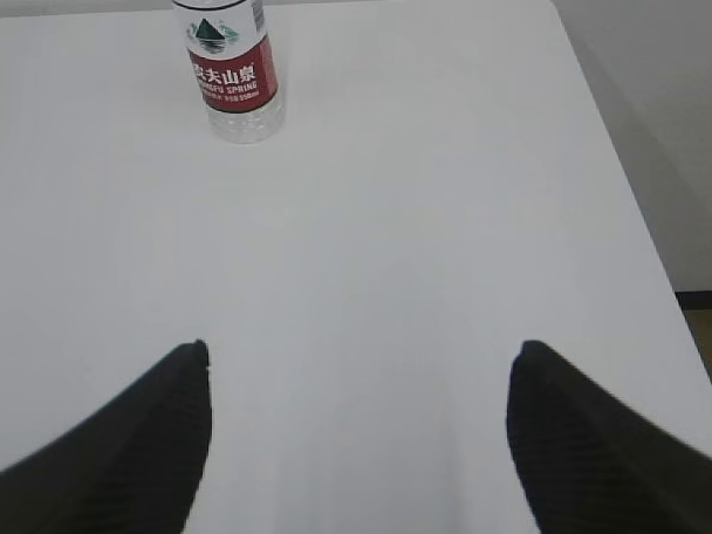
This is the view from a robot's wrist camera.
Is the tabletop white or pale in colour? Yes, it is.
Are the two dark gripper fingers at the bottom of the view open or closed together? They are open, with a wide gap between them.
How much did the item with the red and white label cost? The photo can't tell that.
Determine whether the bottle at (227, 63) is located at a distance greater than 20 centimetres from the camera. (yes/no) Yes
Give the depth of point (487, 50) relative to the camera. 55 centimetres
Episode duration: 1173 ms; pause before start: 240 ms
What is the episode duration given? 1173 ms
point (54, 431) further from lens than point (55, 211)
(yes/no) No
